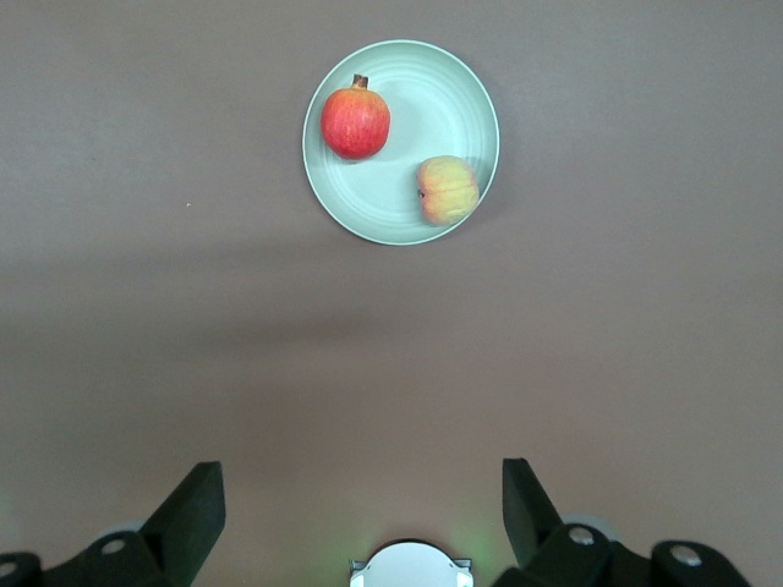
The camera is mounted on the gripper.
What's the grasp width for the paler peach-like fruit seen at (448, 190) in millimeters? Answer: 62 mm
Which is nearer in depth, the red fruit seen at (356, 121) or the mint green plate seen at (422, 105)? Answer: the red fruit
